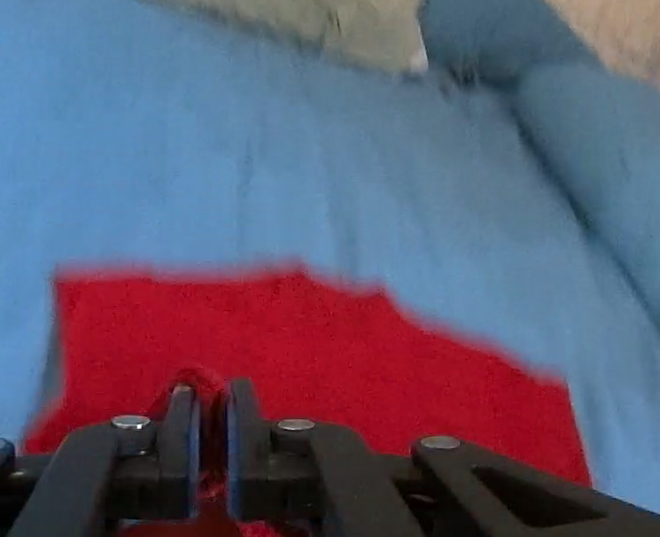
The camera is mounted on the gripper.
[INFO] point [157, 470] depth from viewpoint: 9.6 cm
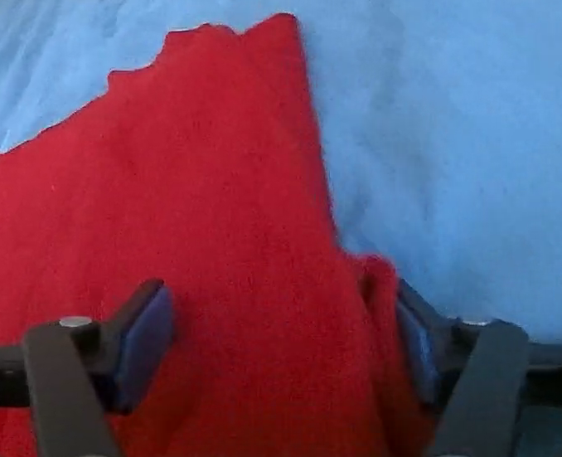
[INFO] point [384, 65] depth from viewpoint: 19.6 cm
